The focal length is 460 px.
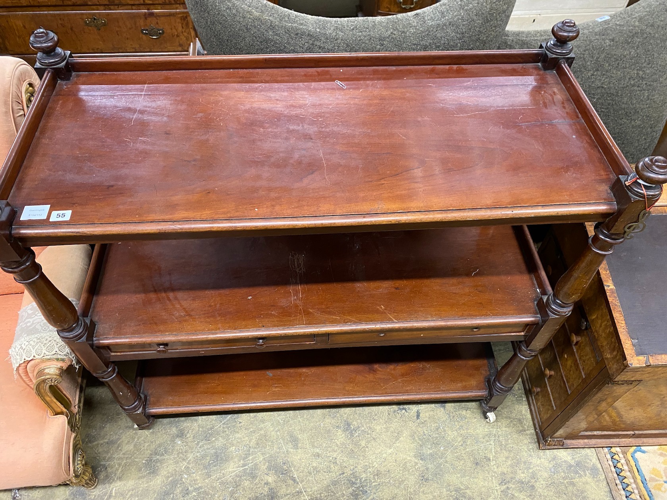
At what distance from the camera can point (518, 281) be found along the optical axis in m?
1.13

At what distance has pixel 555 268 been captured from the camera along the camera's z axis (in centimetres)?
139

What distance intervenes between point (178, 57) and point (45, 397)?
0.84 meters

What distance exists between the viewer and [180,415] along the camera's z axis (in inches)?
56.7

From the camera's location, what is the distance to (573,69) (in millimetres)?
1275

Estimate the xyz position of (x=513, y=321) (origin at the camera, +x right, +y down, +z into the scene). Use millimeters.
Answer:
(419, 167, 1066)

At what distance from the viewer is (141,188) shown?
80cm

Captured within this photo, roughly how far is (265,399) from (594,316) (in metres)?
0.92

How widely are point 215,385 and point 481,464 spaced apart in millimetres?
828

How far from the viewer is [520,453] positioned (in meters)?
1.40

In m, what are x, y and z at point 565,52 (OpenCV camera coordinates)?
(0.51, -0.43, 1.01)

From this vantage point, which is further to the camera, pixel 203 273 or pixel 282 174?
pixel 203 273

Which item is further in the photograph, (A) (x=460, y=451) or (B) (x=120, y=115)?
(A) (x=460, y=451)

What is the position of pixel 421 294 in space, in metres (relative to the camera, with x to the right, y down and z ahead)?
(0.21, 0.11, 1.11)

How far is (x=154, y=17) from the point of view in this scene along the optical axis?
6.95 feet

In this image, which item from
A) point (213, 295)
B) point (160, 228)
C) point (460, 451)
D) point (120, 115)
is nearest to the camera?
point (160, 228)

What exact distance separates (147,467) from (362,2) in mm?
2484

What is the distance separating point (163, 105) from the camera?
36.9 inches

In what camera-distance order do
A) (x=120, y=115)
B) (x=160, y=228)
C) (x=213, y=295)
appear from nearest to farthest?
(x=160, y=228) → (x=120, y=115) → (x=213, y=295)

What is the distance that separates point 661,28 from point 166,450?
1.83 metres

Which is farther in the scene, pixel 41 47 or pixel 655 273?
pixel 655 273

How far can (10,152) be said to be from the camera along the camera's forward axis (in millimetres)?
805

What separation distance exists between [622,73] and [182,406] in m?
1.54
